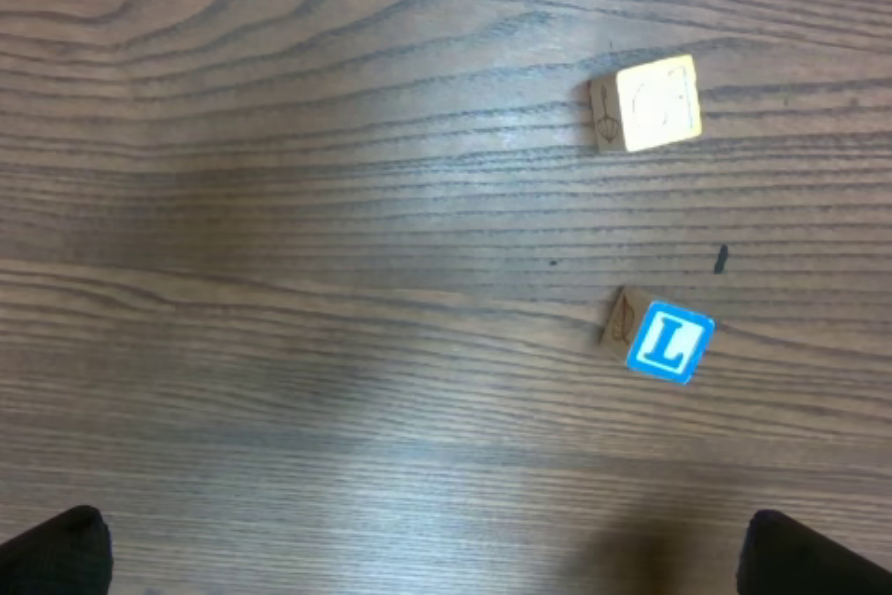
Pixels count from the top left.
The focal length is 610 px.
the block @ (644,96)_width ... 3.9 cm.
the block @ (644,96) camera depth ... 22.4 cm.
